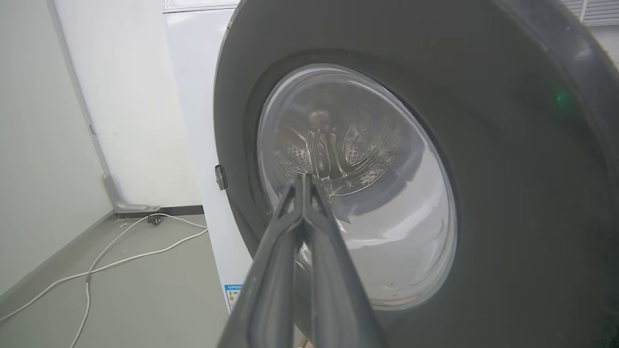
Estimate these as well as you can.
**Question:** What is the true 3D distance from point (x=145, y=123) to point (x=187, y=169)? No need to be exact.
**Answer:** ~10 in

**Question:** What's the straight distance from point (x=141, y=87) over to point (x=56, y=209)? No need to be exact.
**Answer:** ~22 in

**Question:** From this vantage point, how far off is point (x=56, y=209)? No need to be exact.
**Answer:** ~34 in

